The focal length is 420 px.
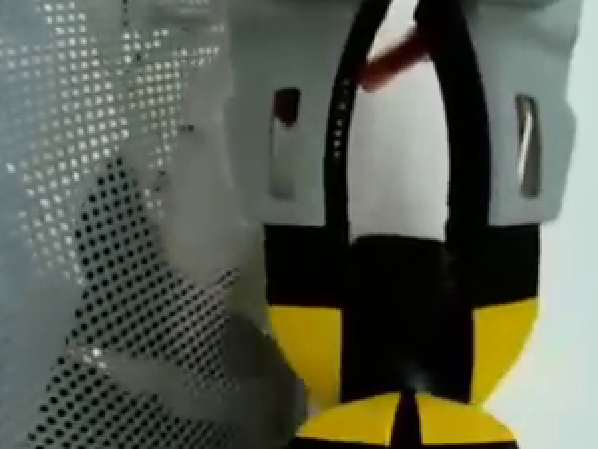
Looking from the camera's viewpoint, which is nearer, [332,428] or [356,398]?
[332,428]

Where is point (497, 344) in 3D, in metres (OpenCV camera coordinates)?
(0.054, 0.036, 0.106)

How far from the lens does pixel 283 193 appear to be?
4.08 inches

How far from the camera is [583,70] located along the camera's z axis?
0.627 feet

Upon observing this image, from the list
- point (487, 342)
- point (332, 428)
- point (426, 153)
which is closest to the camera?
point (332, 428)

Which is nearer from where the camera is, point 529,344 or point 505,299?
point 505,299

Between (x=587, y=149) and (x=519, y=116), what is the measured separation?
0.109 m

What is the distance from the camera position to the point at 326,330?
0.369 feet

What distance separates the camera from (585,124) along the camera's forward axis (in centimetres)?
17.4

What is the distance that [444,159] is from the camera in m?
0.170

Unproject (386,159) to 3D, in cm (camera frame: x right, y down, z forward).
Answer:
(3.6, -2.7, 17.2)

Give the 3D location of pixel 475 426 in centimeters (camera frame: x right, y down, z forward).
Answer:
(3.7, 4.6, 8.1)

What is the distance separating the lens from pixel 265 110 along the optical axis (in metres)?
0.097

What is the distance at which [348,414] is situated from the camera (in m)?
0.094

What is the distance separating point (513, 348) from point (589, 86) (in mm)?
172

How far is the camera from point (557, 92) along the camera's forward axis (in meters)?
0.085

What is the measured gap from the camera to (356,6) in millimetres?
85

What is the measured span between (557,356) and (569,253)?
45 millimetres

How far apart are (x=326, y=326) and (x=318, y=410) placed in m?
0.037

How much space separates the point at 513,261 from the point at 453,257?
0.67 inches

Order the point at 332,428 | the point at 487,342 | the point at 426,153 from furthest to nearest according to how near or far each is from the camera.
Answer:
1. the point at 426,153
2. the point at 487,342
3. the point at 332,428

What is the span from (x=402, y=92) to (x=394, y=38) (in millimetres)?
41

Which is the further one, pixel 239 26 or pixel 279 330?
pixel 279 330
